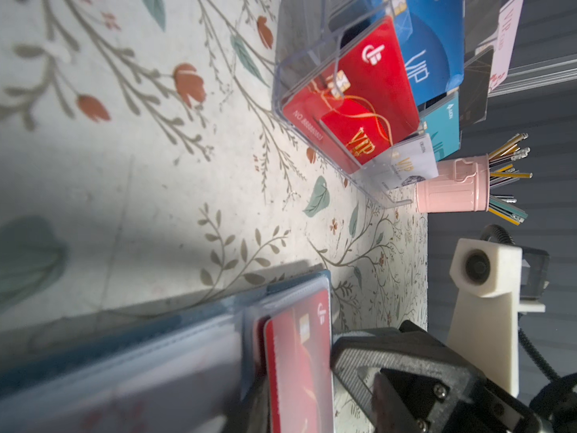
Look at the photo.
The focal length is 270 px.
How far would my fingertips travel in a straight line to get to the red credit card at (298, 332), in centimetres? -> Around 2.9 cm.
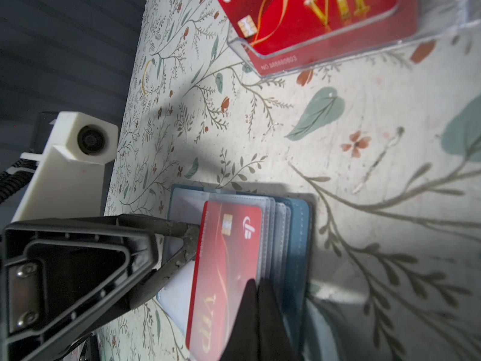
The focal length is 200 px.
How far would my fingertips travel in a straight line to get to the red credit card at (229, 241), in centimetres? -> Around 3.1 cm.
